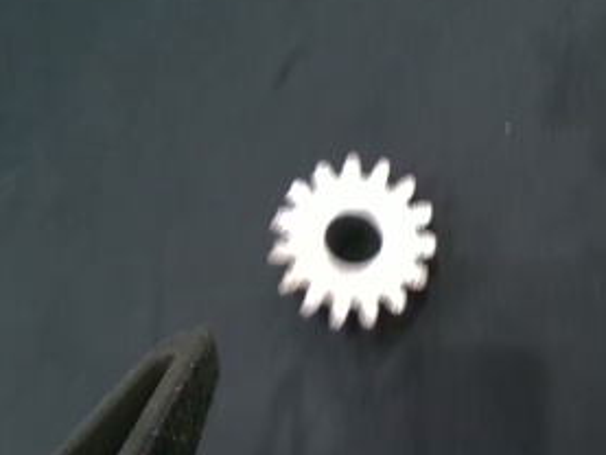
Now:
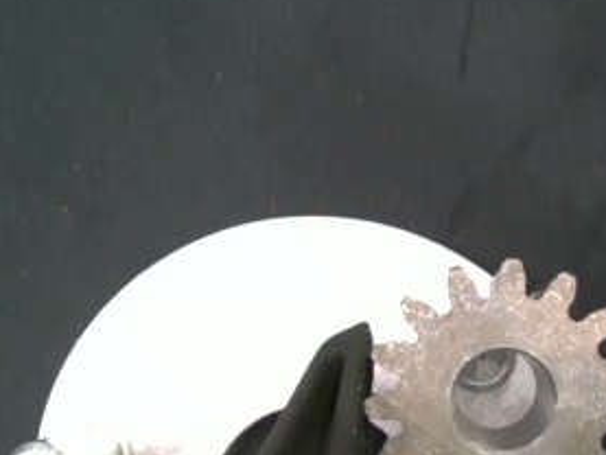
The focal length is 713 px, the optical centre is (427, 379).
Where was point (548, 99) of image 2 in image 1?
[225, 359]
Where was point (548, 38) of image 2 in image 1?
[218, 312]
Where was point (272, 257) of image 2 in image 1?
out of view
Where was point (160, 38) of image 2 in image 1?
out of view
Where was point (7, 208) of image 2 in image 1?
out of view
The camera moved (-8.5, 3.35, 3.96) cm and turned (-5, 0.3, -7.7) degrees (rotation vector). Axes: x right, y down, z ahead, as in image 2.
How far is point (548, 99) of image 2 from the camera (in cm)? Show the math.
In image 1: (225, 359)
Lens distortion: small
Without the rotation = (225, 359) rotated by (5, -0.3, 7.7) degrees = (228, 269)
Shift in x = 228 - 548 = -320 px
Pixels from centre = 228 - 427 = -199 px
Depth = (focal length · move right - pixels from centre · move ahead) / shift = (713 · (-8.5) - (-199) · 3.96) / (-320) = (-6060.5 - (-788.04)) / (-320) = -5272.46 / (-320) = 16.5 cm
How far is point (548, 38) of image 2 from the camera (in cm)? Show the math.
In image 1: (218, 312)
Lens distortion: small
Without the rotation = (218, 312) rotated by (5, -0.3, 7.7) degrees = (226, 220)
Shift in x = 226 - 548 = -322 px
Pixels from centre = 226 - 427 = -201 px
Depth = (focal length · move right - pixels from centre · move ahead) / shift = (713 · (-8.5) - (-201) · 3.96) / (-322) = (-6060.5 - (-795.96)) / (-322) = -5264.54 / (-322) = 16.3 cm
